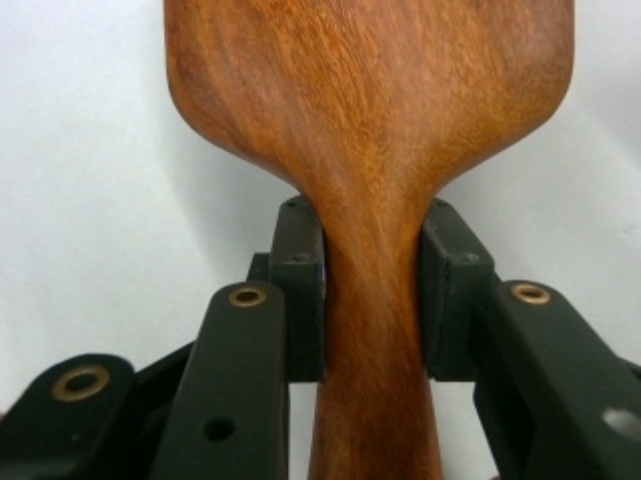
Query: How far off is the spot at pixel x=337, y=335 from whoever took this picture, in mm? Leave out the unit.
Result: 84
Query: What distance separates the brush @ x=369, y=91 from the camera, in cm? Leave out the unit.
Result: 7.1
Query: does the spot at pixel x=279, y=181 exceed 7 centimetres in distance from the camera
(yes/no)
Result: yes
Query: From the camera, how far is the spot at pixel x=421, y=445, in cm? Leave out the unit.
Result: 8.3
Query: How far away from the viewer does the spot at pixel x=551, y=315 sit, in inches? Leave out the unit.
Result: 2.6
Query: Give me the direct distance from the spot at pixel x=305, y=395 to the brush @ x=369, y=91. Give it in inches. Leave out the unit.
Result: 2.9
